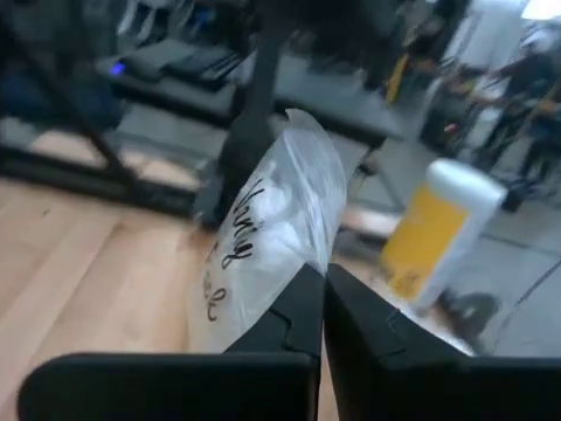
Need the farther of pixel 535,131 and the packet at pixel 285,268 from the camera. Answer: pixel 535,131
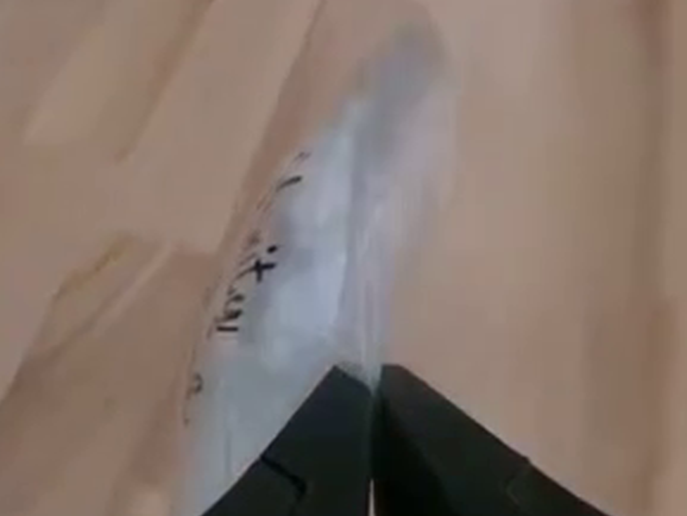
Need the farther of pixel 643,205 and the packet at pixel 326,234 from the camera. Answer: pixel 643,205
